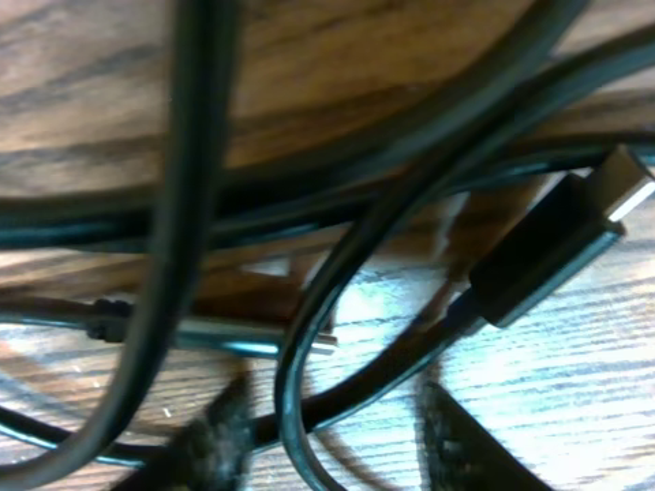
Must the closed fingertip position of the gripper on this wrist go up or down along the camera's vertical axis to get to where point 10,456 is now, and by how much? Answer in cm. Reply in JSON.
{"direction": "down", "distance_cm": 2.0}

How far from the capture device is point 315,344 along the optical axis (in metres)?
0.084

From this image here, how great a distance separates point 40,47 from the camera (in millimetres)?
60

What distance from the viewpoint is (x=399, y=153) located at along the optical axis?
62mm

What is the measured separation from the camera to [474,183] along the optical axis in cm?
6.4

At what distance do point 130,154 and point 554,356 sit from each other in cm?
8.4

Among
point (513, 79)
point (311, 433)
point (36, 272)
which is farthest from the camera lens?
point (311, 433)

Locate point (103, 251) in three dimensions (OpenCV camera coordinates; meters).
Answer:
(-0.037, 0.001, 0.074)

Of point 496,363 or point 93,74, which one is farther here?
point 496,363

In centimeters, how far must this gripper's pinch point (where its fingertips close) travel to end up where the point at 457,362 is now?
2.7

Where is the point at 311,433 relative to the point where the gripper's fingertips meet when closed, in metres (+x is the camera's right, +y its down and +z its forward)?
(-0.006, 0.010, 0.008)

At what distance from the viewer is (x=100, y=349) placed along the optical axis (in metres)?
0.092

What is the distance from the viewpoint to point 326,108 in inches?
2.45

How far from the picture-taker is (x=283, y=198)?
0.064 meters

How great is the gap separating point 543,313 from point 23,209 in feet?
0.282

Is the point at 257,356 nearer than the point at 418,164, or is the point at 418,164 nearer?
the point at 418,164

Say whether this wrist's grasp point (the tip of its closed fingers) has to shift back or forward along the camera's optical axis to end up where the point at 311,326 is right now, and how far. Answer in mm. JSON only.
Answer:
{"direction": "back", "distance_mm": 20}

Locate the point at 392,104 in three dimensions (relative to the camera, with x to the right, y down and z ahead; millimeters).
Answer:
(9, -20, 61)

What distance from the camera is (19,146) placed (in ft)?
0.225

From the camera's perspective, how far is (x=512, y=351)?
0.279 ft

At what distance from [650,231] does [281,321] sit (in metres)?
0.064

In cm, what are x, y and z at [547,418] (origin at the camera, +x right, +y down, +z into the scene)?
(4.9, 3.8, 9.5)

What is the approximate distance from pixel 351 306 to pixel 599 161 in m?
0.046

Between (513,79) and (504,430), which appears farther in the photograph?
(504,430)

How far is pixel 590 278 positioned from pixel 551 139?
0.028m

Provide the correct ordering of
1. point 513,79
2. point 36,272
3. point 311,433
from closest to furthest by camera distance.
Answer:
1. point 513,79
2. point 36,272
3. point 311,433
